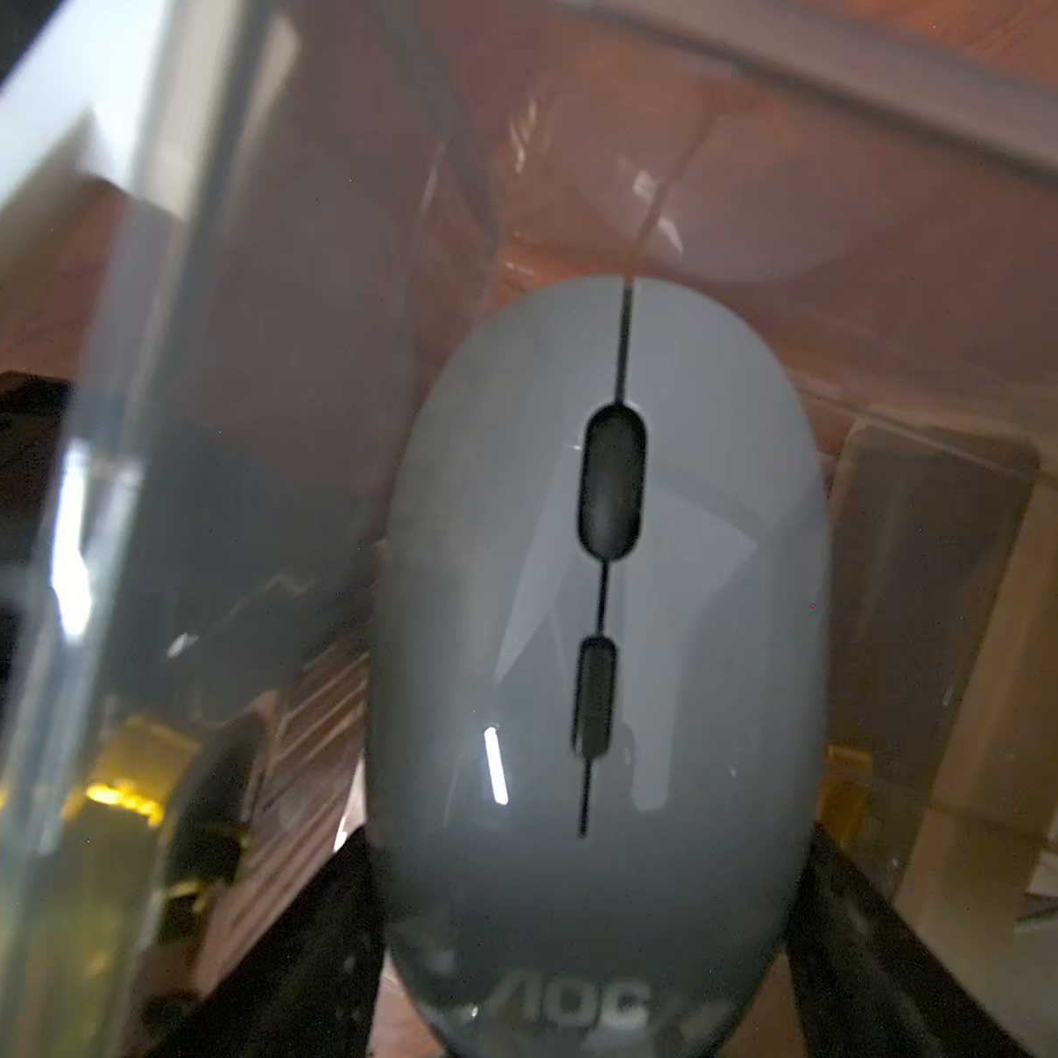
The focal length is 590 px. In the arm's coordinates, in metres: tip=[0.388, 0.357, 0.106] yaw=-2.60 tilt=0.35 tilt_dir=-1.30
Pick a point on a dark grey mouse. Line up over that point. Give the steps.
Dark grey mouse: pixel (600, 595)
Where the gripper would land: (598, 860)
Error right in the image ≈ -0.002 m
Error up in the image ≈ 0.045 m
Image right, in the arm's axes = (cos(yaw), sin(yaw)) = (cos(-2.60), sin(-2.60)) = (-0.857, -0.516)
Image up, in the arm's axes = (-sin(yaw), cos(yaw)) = (0.516, -0.857)
Move = error right * image right + error up * image up = -0.002 * (-0.857, -0.516) + 0.045 * (0.516, -0.857) = (0.025, -0.038) m
Target = tip + move = (0.388, 0.357) + (0.025, -0.038) = (0.413, 0.319) m
Length of the move = sqrt(0.025^2 + (-0.038)^2) = 0.045 m
Lined up already (within 0.02 m)? 0.045 >= 0.02, so no
